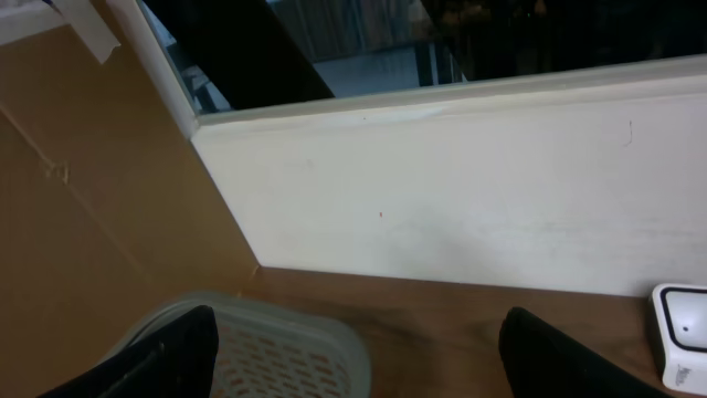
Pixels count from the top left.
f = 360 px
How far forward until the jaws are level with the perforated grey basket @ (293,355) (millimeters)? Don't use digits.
two hundred thirteen millimetres

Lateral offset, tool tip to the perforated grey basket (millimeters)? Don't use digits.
left by seventy-one millimetres

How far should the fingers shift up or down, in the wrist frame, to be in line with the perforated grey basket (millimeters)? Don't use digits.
down by two hundred sixty-two millimetres

